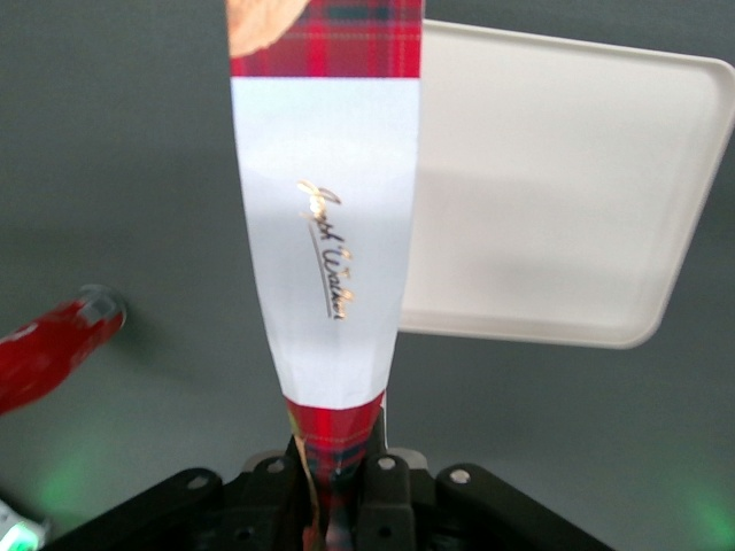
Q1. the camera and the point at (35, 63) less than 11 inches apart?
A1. no

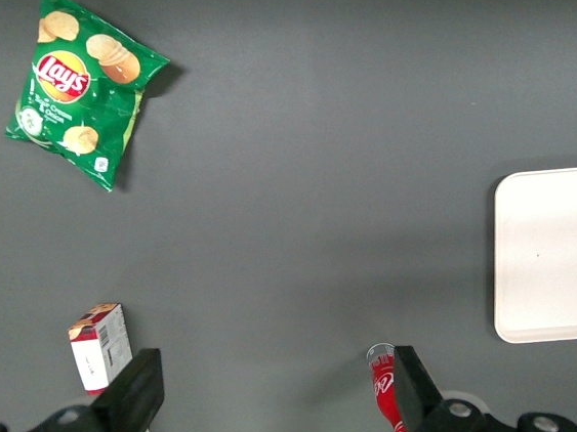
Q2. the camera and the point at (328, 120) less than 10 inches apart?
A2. no

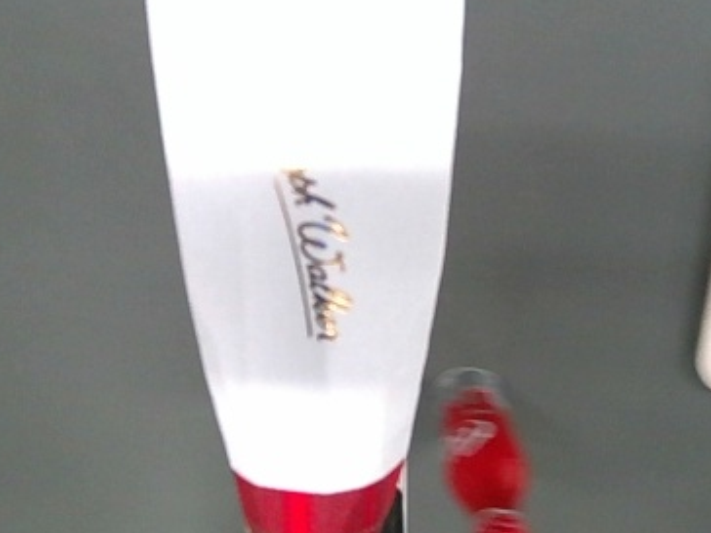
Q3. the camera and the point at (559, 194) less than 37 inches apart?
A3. yes

